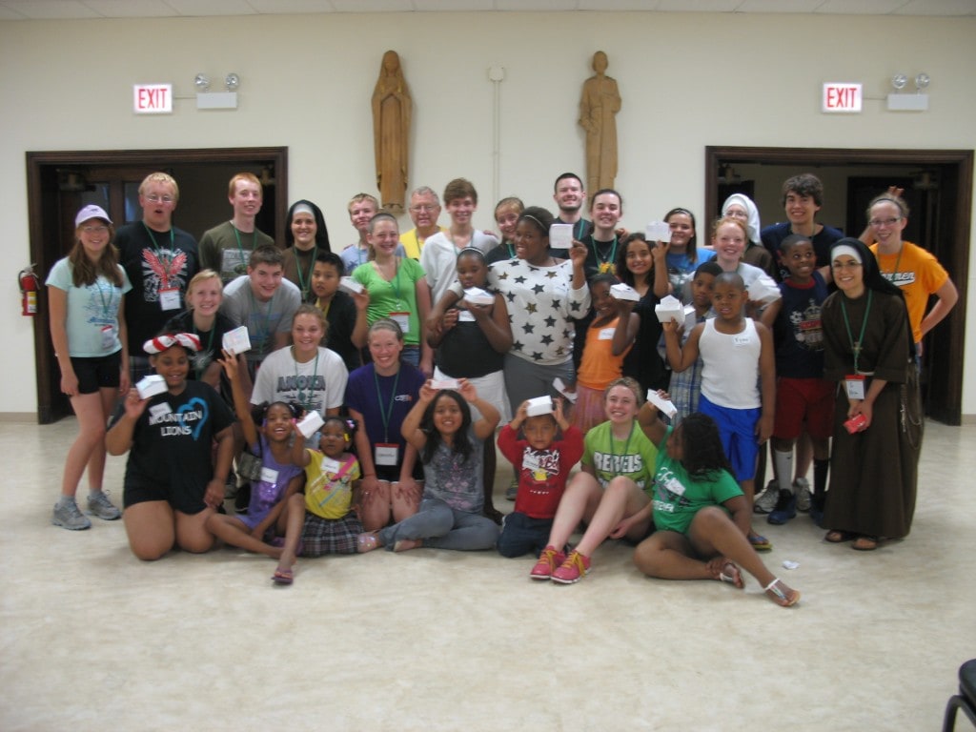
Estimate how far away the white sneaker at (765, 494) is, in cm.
466.4
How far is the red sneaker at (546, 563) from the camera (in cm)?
363.3
